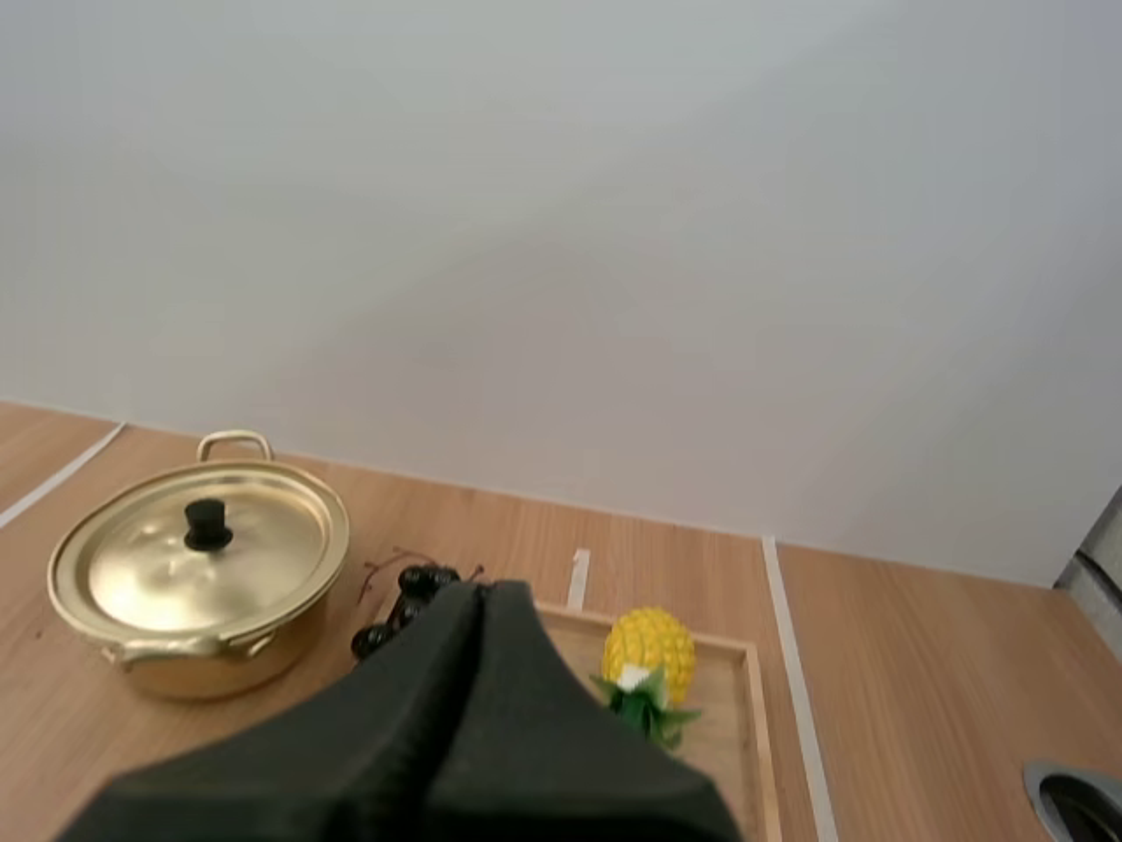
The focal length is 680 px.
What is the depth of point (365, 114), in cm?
47.2
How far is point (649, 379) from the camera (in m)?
0.550
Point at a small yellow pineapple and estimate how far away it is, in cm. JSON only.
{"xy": [647, 655], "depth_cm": 40.1}
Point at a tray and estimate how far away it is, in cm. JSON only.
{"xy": [728, 723], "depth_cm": 43.2}
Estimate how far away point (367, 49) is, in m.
0.450
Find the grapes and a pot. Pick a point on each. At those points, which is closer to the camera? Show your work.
Grapes: pixel (402, 606), depth: about 44.7 cm
Pot: pixel (198, 567), depth: about 40.2 cm
Compare the depths: 40.2 < 44.7
Answer: pot
